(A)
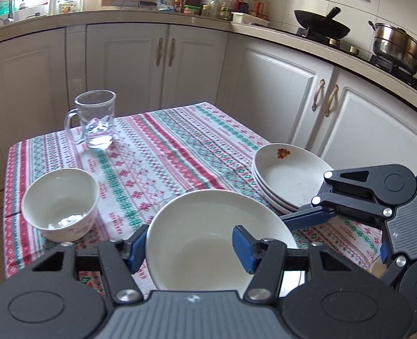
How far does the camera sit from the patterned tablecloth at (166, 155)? Approx. 42.1 cm.
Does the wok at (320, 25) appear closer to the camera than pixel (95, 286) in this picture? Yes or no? No.
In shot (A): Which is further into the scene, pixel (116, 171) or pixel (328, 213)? Pixel (116, 171).
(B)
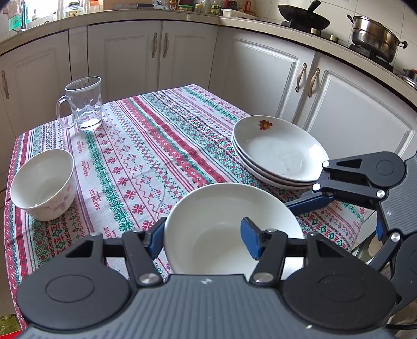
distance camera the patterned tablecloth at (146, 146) Approx. 33.1 cm.
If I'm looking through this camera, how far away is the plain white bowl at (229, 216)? Approx. 18.0 cm.
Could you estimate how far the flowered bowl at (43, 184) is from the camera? Approx. 21.6 cm.
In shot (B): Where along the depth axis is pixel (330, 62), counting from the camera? Approx. 57.7 cm.
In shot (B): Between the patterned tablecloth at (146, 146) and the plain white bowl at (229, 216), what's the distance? Approx. 21.7 cm.
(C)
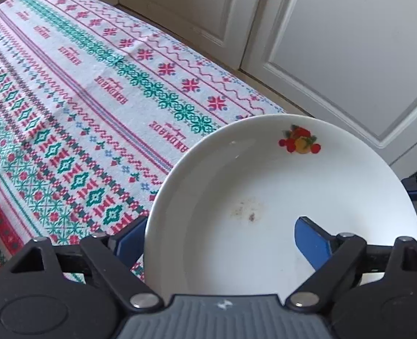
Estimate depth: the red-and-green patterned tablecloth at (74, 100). Approx. 20.3 cm.
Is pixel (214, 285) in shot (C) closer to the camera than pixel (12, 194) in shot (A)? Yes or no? Yes.
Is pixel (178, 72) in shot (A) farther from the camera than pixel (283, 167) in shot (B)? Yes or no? Yes.
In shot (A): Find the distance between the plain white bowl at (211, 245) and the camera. Approx. 17.2 cm.
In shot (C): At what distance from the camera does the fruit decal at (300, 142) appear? Approx. 17.6 cm.
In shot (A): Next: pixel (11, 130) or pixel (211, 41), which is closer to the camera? Pixel (11, 130).
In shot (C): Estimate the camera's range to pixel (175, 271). Approx. 13.6 cm.
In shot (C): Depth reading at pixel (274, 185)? Approx. 17.4 cm.
